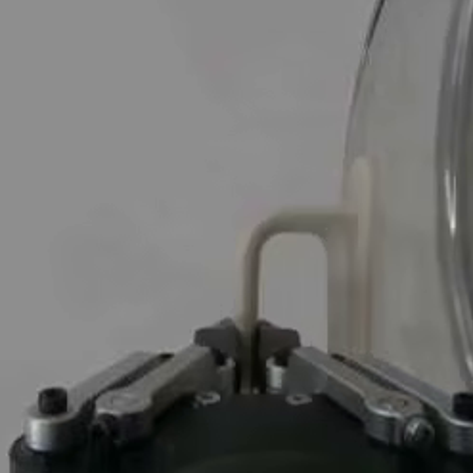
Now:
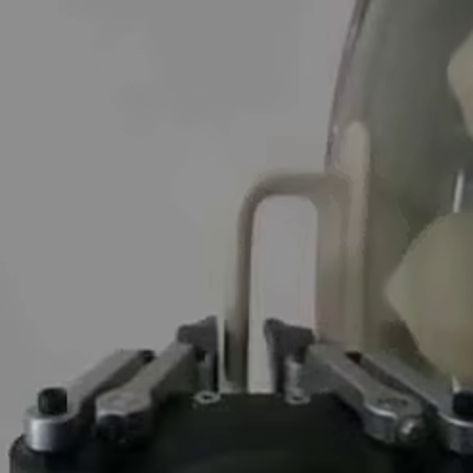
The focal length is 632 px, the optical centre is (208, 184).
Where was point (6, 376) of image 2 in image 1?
[105, 276]
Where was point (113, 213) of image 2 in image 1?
[206, 120]
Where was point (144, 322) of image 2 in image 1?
[237, 226]
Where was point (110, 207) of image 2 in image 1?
[202, 115]
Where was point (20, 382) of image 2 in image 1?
[118, 282]
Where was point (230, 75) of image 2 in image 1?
out of view
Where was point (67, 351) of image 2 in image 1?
[164, 253]
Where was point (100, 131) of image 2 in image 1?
[191, 40]
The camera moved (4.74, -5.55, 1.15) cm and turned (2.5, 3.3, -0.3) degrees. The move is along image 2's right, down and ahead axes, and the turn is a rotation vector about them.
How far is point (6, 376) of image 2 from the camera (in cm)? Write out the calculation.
Same point in image 1: (105, 276)
Lens distortion: small
Corrected for the turn = (105, 276) rotated by (-2.5, -3.3, 0.3) degrees = (66, 305)
Shift in y = 305 - 376 = -71 px
Pixels from centre = 305 - 184 = 121 px
Depth = (focal length * move down - pixels from centre * move ahead) / shift = (632 * (-5.55) - 121 * 1.15) / (-71) = (-3507.6 - 139.15) / (-71) = -3646.75 / (-71) = 51.4 cm
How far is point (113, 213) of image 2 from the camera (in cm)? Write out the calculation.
Same point in image 1: (206, 120)
Lens distortion: small
Corrected for the turn = (206, 120) rotated by (-2.5, -3.3, 0.3) degrees = (170, 148)
Shift in y = 148 - 213 = -65 px
Pixels from centre = 148 - 184 = -36 px
Depth = (focal length * move down - pixels from centre * move ahead) / shift = (632 * (-5.55) - (-36) * 1.15) / (-65) = (-3507.6 - (-41.4)) / (-65) = -3466.2 / (-65) = 53.3 cm
